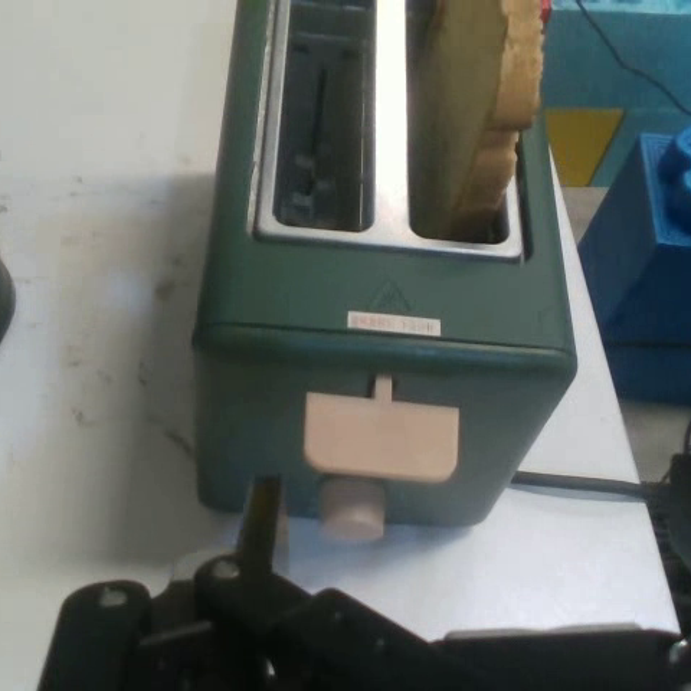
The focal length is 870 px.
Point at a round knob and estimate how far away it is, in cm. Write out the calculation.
Position in the image: (351, 508)
Opposite edges: (320, 509), (385, 509)
Size in pixels = 385 - 320 = 65 px
Actual size ≈ 2.4 cm
Distance from the camera = focal length × actual size / size in pixels = 870 × 2.4 / 65 = 32.1 cm
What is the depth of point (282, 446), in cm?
33.7
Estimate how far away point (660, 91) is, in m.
1.14
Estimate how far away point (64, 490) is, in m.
0.40
